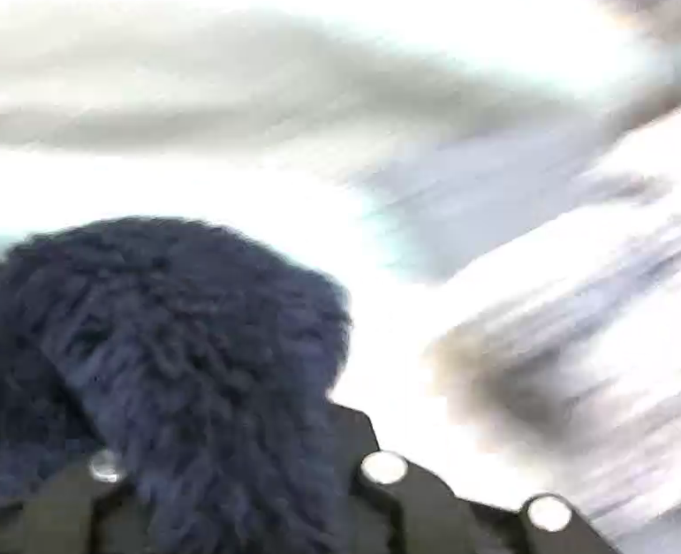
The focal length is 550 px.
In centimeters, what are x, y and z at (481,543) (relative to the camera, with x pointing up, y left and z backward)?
(-4.2, -2.4, -7.7)

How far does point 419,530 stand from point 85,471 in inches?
2.13

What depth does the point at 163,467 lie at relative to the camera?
80 millimetres

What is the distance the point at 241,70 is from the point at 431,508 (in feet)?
1.590

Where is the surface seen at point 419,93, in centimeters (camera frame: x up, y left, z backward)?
(18.4, -8.5, -53.1)

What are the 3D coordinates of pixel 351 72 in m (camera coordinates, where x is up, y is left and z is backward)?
(0.200, -0.015, -0.512)

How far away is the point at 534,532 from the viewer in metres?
0.075

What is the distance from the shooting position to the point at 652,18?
703mm

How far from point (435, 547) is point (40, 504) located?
59mm

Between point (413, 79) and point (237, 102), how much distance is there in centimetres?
17.9

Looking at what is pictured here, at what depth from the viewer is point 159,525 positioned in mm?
74

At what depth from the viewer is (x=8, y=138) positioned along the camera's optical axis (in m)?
0.438

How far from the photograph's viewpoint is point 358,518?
0.272ft

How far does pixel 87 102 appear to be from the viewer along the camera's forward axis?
46.1 cm

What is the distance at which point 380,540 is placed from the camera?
7.8 cm

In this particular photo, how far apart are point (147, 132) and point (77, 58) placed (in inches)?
4.19

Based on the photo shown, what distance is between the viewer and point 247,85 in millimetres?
495
